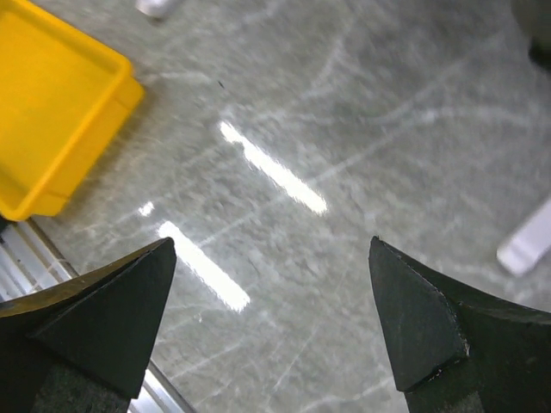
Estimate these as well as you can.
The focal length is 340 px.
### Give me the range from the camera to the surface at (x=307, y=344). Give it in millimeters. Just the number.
369

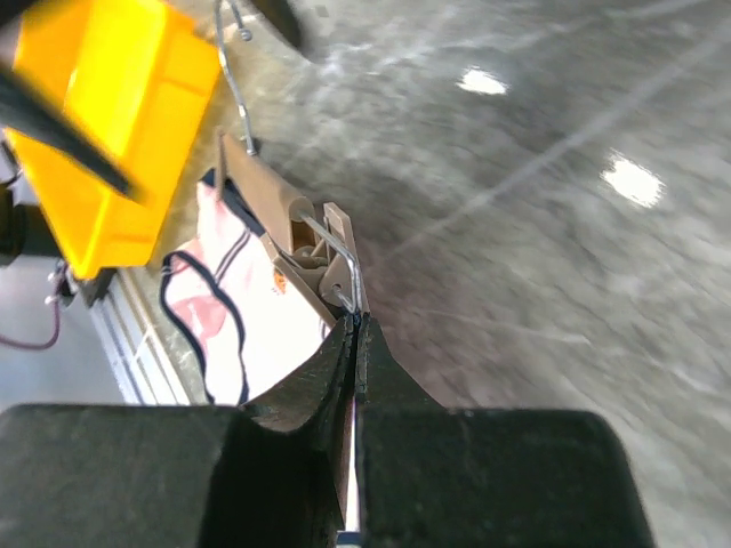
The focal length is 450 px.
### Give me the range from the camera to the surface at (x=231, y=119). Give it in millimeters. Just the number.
373

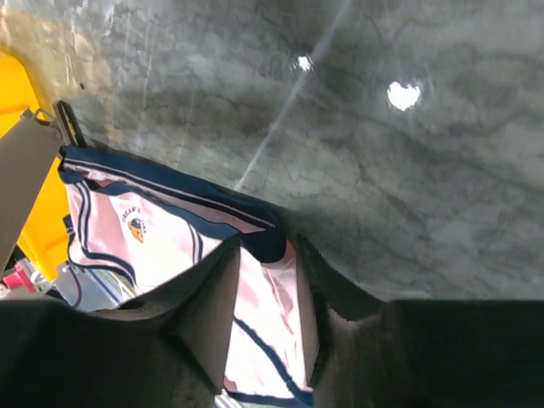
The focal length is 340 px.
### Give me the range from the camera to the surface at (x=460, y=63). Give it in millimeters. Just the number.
81

